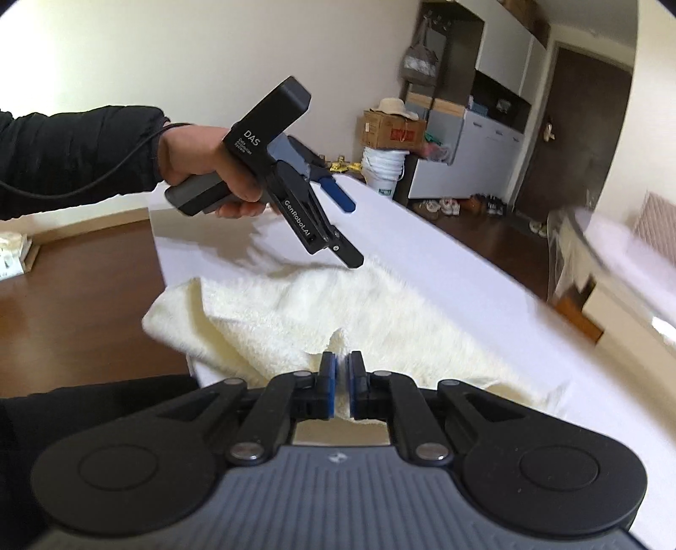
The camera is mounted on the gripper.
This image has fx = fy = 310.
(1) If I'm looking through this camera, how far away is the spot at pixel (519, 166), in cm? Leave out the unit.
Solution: 276.0
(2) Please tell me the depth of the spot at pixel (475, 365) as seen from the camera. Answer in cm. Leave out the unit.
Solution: 20.8
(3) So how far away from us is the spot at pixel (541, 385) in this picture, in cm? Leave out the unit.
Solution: 21.9
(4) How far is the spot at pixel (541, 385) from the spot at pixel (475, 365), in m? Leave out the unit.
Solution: 0.080
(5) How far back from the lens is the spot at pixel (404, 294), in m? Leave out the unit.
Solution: 0.284
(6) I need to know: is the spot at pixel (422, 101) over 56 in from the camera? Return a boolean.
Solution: True
